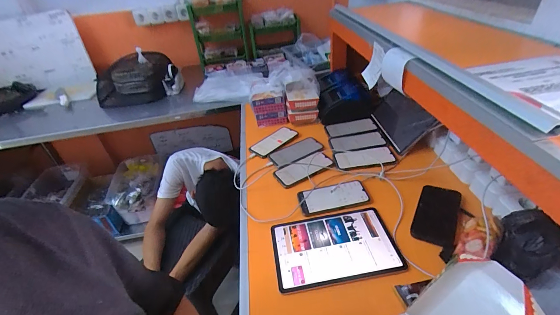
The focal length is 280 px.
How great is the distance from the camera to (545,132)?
0.311 meters

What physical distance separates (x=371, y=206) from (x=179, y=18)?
130.2cm

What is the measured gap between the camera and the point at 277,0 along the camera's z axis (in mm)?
1331

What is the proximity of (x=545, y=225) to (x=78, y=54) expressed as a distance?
182.6 cm

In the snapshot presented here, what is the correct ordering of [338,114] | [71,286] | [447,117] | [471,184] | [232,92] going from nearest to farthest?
[71,286]
[447,117]
[471,184]
[338,114]
[232,92]

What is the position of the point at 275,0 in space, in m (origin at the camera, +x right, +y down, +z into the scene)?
(-0.020, -0.748, 1.325)

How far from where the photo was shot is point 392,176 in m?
0.727

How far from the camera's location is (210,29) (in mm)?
1471

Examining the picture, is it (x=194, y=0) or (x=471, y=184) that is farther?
(x=194, y=0)

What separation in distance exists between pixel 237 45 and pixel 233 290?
1312 millimetres

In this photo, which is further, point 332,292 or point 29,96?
point 29,96

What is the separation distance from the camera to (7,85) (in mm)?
1354

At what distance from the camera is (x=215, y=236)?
103.0cm

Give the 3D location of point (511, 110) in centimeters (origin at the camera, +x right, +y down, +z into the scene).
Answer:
(28.1, -5.7, 33.6)

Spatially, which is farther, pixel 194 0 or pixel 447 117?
pixel 194 0

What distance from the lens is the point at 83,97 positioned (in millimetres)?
1325

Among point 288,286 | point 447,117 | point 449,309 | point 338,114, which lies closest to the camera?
point 449,309

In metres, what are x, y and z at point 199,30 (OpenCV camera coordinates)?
(-0.399, -0.632, 1.383)

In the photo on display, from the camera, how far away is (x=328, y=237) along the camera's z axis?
24.07 inches

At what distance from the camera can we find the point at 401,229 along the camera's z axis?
0.608m

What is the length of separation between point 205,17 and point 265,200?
41.63 inches

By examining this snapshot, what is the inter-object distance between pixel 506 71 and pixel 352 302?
0.477m

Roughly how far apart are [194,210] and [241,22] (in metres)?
1.063
